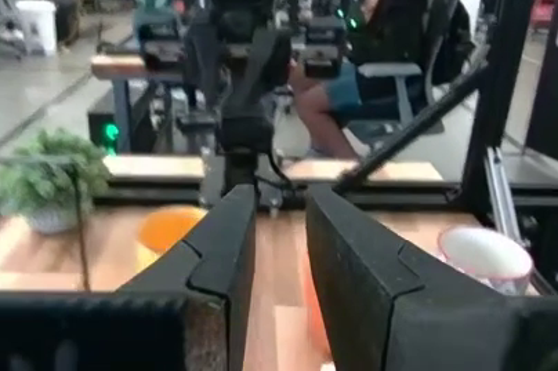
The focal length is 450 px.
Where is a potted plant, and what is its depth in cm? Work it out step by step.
Pixel: (36, 186)
Edges: (29, 222), (74, 134)
Apparent size = sqrt((74 - 29)**2 + (222 - 134)**2) = 99 px
Actual size ~ 13.1 cm
Distance from the camera = focal length * actual size / apparent size = 450 * 13.1 / 99 = 59.5 cm
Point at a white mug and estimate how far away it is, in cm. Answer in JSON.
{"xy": [478, 250], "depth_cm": 44.2}
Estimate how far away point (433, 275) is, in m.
0.064
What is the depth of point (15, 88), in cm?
413.1
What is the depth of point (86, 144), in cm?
60.9
